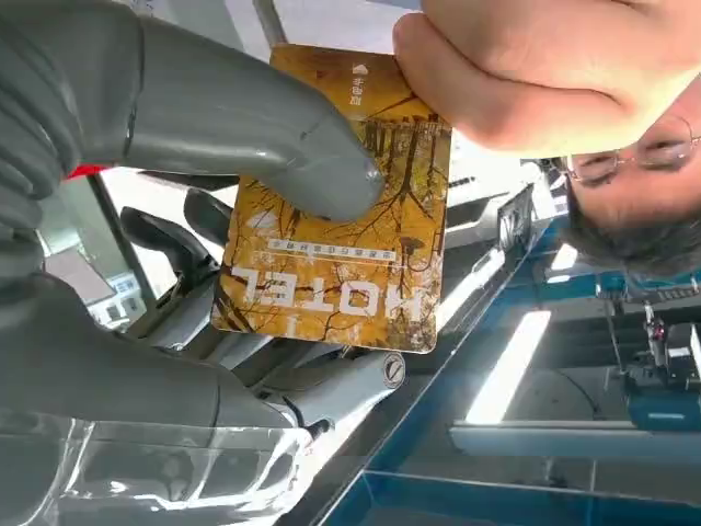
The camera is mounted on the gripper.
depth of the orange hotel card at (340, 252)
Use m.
Approx. 0.113 m.
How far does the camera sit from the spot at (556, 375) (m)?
Approx. 3.144 m.
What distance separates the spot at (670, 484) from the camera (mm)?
Approx. 1987 mm.
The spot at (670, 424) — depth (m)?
Approx. 1.845 m.
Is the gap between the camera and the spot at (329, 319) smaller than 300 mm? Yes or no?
Yes.
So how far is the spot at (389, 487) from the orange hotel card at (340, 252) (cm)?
Approx. 254.5 cm.
